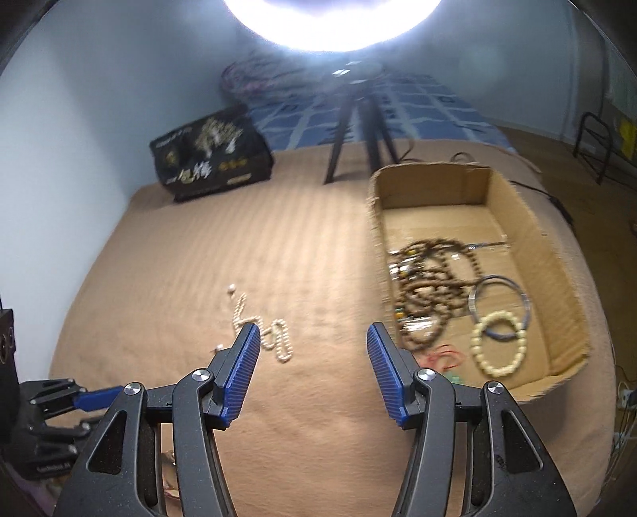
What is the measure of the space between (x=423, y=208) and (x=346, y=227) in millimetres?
105

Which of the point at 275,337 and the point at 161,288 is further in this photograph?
the point at 161,288

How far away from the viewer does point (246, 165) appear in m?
0.402

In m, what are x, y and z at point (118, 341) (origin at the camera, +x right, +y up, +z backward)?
(-0.299, -0.119, -0.273)

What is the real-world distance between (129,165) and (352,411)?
31.07 inches

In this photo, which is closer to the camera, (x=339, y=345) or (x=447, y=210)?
(x=339, y=345)

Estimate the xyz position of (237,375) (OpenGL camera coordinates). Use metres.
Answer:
(-0.027, -0.040, -0.079)

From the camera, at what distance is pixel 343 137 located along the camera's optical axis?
0.314 m

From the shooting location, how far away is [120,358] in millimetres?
253

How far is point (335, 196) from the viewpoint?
354mm

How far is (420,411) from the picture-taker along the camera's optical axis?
0.206 ft

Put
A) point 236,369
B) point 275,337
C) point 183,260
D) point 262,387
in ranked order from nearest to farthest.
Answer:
point 236,369 → point 262,387 → point 275,337 → point 183,260

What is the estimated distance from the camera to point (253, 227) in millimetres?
350

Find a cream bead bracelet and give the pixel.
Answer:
(497, 344)

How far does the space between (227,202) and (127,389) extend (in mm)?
400

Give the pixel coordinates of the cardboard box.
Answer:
(557, 286)

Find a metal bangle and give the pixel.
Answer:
(499,304)

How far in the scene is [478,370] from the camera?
0.521ft

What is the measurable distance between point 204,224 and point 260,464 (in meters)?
0.364

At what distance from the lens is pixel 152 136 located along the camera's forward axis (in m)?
0.585
